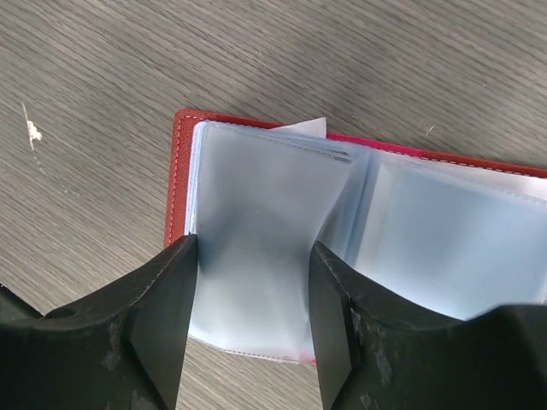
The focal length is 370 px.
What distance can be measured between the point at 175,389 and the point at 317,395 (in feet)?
0.30

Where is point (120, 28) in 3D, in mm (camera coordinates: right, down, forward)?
(-67, -77, 158)

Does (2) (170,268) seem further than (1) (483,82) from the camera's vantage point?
No

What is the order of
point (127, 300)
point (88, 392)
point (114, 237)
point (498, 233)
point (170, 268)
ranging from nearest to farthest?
1. point (88, 392)
2. point (127, 300)
3. point (170, 268)
4. point (498, 233)
5. point (114, 237)

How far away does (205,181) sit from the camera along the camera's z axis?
0.478 feet

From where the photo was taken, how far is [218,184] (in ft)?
0.47

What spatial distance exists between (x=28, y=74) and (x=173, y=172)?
90mm

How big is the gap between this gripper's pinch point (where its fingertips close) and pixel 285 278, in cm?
2.0

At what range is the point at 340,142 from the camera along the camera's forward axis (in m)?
0.14

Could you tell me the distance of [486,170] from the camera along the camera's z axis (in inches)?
5.35

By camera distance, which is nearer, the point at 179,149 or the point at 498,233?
the point at 498,233

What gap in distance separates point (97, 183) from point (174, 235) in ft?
0.16

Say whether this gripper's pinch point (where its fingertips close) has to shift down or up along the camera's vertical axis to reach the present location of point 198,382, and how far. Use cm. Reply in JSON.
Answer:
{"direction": "down", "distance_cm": 7.7}

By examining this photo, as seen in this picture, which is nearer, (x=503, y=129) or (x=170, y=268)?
(x=170, y=268)

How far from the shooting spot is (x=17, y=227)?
0.652 feet

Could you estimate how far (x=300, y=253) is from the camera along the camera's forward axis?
0.15 metres

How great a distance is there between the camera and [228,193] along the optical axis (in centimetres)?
14.5

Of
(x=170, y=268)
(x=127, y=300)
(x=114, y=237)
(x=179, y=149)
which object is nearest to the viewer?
(x=127, y=300)

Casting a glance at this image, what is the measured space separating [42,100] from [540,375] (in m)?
0.21

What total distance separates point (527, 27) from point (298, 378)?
16.9 centimetres

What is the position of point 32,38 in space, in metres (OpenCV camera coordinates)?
(-0.115, -0.080, 0.169)

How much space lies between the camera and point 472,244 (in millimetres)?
131

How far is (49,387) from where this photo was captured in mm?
48

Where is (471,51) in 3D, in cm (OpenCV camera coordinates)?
(6.9, -5.3, 13.1)

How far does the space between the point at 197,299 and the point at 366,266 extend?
7.2 centimetres

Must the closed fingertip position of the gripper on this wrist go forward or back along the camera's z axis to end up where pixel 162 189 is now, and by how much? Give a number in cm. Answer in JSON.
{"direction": "forward", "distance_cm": 2.3}

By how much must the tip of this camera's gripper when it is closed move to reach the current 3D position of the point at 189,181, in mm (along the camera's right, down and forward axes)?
(-25, -27, 6)
